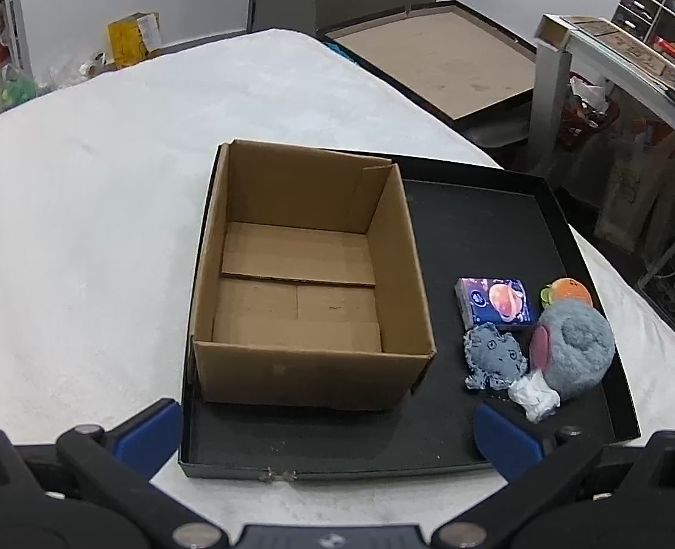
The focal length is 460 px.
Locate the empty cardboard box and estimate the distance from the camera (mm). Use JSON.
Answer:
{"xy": [306, 278], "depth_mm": 402}

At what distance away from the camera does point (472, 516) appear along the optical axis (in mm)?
62

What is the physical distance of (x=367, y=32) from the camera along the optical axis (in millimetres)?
807

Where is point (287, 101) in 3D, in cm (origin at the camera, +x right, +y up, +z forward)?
(-7.1, 24.6, 61.0)

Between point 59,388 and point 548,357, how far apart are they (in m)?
0.41

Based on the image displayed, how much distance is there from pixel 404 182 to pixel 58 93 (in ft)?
1.78

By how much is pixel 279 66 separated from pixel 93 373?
0.55m

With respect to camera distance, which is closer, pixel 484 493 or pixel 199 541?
pixel 199 541

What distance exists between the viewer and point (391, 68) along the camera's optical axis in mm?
746

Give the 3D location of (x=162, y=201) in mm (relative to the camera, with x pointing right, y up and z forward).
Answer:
(-187, 79, 456)

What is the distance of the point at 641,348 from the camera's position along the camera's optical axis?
431 mm

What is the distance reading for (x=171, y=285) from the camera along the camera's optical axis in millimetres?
390

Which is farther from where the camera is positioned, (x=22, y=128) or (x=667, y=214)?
(x=667, y=214)

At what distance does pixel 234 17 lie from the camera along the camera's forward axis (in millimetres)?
1576

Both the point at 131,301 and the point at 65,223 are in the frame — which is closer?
the point at 131,301

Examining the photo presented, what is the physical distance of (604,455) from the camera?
0.08m

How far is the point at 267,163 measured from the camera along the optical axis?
374 millimetres

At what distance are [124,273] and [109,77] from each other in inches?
16.47
